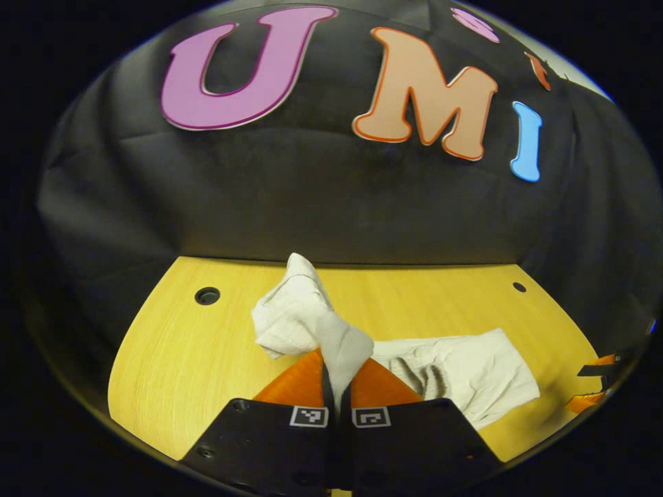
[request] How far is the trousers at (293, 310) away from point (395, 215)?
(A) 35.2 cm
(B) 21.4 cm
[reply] A
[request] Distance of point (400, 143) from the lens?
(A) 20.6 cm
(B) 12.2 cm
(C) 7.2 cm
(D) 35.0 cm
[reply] D
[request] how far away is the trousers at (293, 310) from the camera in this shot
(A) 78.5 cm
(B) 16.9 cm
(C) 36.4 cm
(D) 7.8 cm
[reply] B
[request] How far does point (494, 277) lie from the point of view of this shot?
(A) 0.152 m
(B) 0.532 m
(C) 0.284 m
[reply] B
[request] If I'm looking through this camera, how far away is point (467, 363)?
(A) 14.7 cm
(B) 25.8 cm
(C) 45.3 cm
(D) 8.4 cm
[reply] B
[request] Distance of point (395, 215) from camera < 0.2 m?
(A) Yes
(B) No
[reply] B
